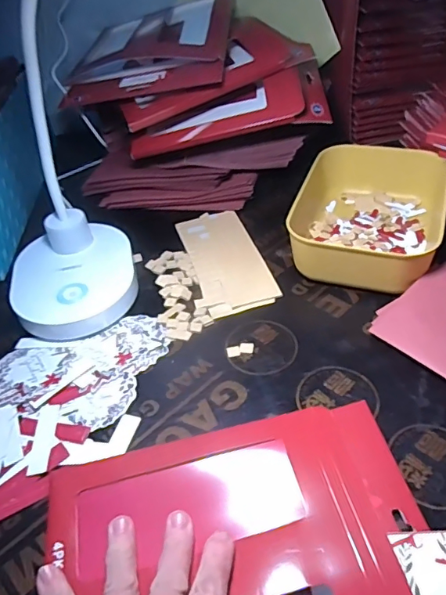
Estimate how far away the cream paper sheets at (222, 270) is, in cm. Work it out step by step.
Opposite edges: (204, 214), (239, 312)
True span ≈ 11.0 cm
Apparent span = sqrt((239 - 204)^2 + (312 - 214)^2) = 104 px
Focal length ≈ 500 px
Distance = focal length * true span / apparent span = 500 * 11.0 / 104 = 52.9 cm
